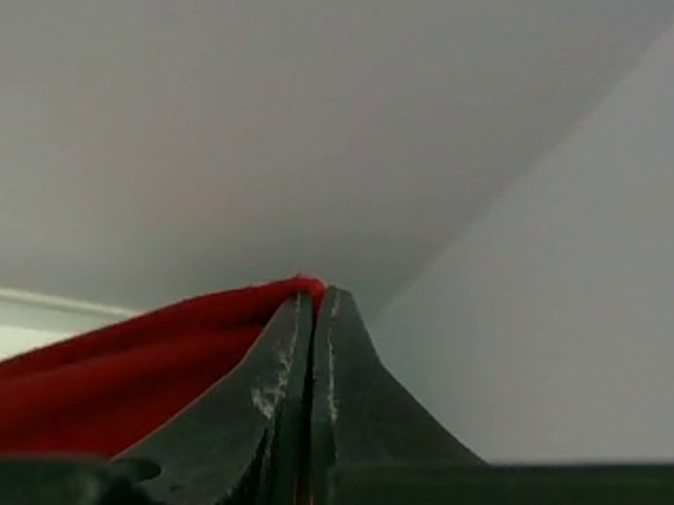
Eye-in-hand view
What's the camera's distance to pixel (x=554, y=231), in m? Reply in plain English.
Pixel (x=554, y=231) appears at a camera distance of 0.642 metres.
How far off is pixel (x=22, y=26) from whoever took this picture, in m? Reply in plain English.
The photo places pixel (x=22, y=26) at a depth of 0.495 metres.
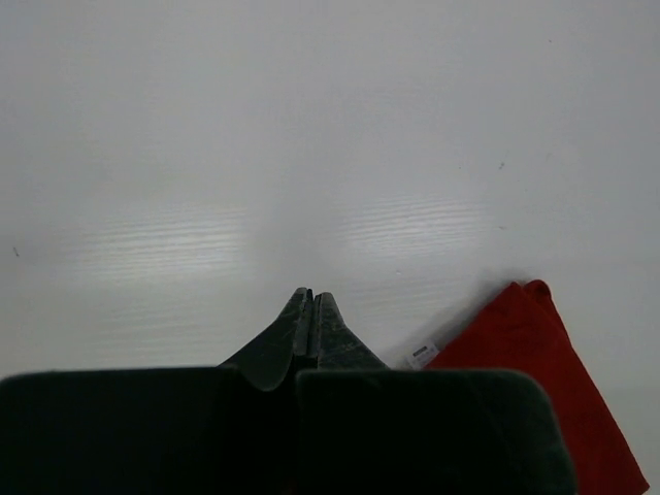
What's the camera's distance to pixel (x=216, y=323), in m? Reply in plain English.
Pixel (x=216, y=323) appears at a camera distance of 0.292 metres.
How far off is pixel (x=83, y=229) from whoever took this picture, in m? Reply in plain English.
The photo places pixel (x=83, y=229) at a depth of 0.277 metres.
